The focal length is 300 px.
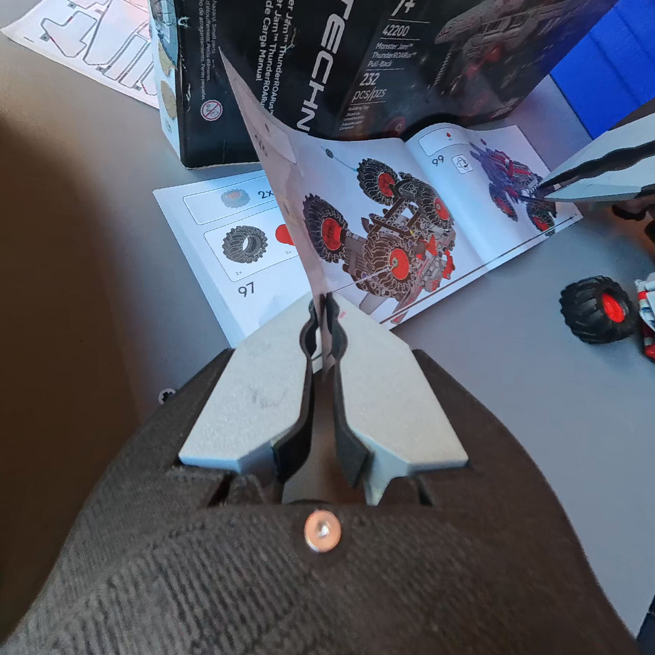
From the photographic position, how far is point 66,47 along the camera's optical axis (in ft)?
0.56

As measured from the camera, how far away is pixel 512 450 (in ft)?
0.22

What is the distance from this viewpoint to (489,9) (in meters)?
0.17

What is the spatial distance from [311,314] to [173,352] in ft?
0.25

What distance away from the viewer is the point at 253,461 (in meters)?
0.07

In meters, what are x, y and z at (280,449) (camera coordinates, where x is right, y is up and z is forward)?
(-0.011, -0.028, 0.069)

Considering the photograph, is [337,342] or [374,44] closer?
[337,342]

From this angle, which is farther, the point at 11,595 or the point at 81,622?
the point at 11,595

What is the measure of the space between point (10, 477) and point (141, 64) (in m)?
0.23

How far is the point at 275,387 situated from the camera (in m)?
0.08

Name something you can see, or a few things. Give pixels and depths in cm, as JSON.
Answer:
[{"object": "white sticker sheet", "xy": [91, 36], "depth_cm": 17.7}, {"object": "open instruction booklet", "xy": [413, 211], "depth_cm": 21.7}, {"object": "black set box", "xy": [355, 40], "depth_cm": 14.4}]

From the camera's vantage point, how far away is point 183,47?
0.12 metres

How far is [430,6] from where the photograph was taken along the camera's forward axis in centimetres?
14.6

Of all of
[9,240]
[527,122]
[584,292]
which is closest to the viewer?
[9,240]

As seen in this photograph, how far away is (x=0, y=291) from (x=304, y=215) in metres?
0.14

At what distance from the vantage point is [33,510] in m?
0.11

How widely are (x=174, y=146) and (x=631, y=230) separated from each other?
1.577 feet

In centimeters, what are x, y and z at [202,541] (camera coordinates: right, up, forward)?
(-2.0, -3.5, 4.9)
